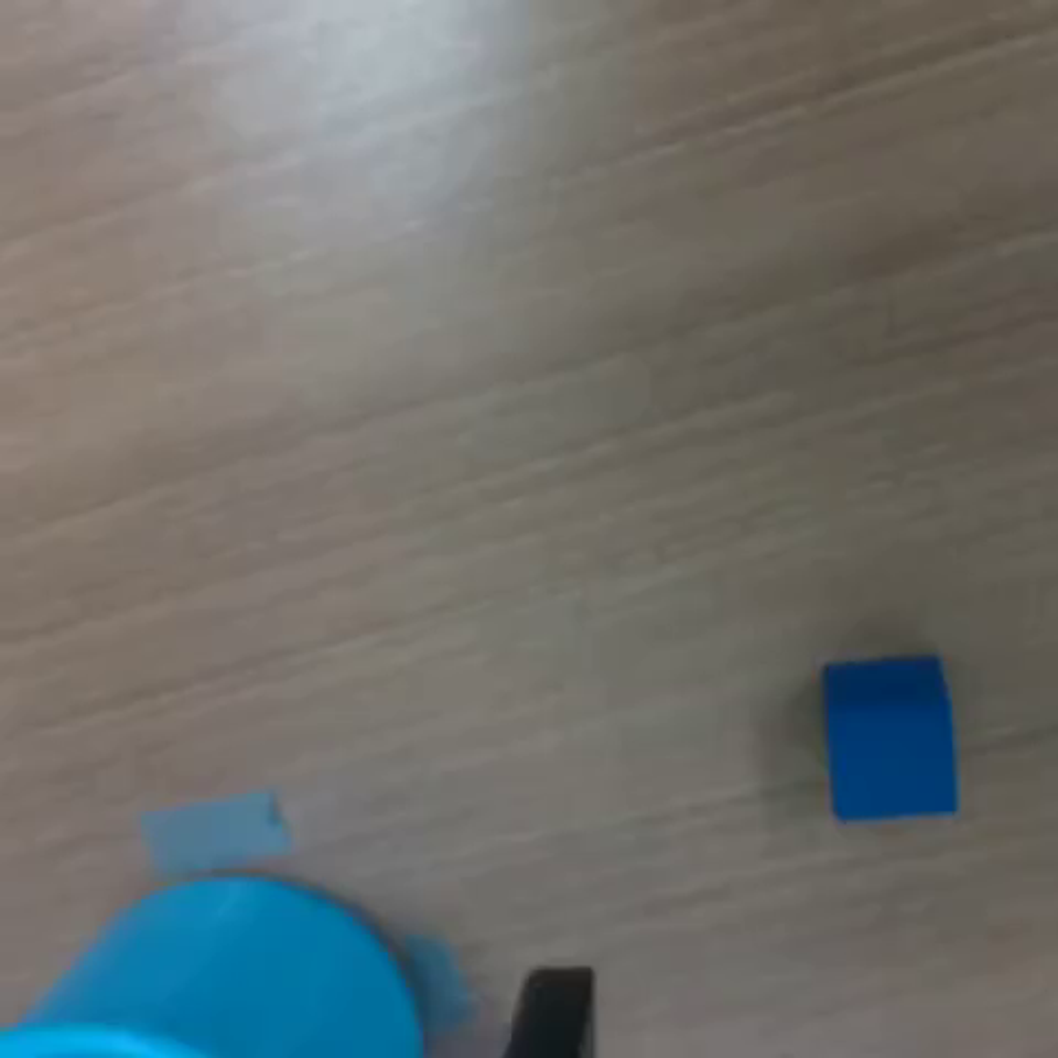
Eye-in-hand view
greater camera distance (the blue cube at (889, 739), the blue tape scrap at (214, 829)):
The blue tape scrap
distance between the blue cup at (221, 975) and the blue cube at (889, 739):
5.6 in
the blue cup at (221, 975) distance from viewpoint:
10.7 in
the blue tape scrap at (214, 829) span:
1.3 in
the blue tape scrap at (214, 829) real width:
0.7 in
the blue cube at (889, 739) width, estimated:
1.0 in
